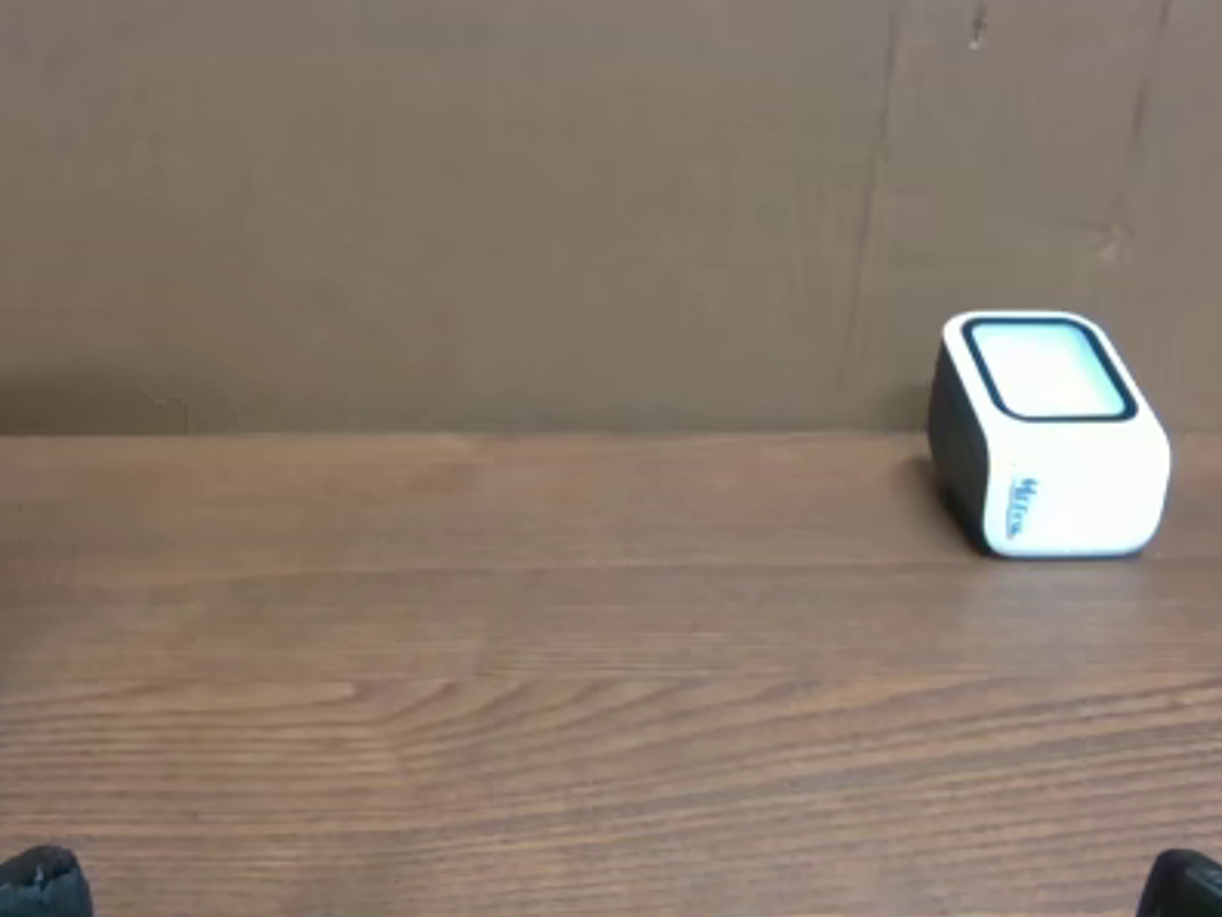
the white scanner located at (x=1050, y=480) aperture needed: 4.4 in
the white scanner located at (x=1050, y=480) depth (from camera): 18.3 in
